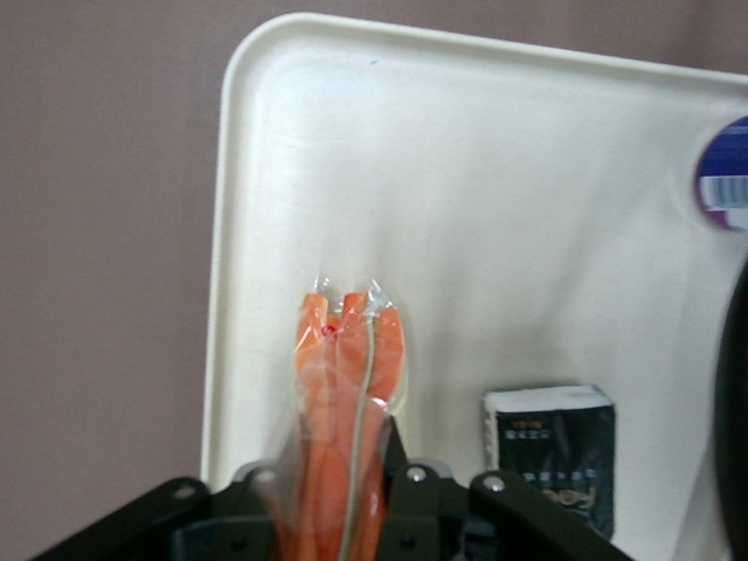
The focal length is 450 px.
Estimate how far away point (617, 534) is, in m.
0.236
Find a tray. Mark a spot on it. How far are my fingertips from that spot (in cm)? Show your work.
Where the fingertips would meet: pixel (350, 436), depth ≈ 15.5 cm
Tray: pixel (507, 181), depth ≈ 19.8 cm
Forward = object depth - fingertip depth = 19.8 - 15.5 = 4.3 cm
Right of the fingertips ≈ 6.6 cm
Down from the fingertips ≈ -9.7 cm
Straight-line distance = √(forward² + right² + down²) = √(4.3² + 6.6² + (-9.7)²) = 12.5 cm
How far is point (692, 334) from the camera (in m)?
0.213
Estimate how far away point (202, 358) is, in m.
0.215
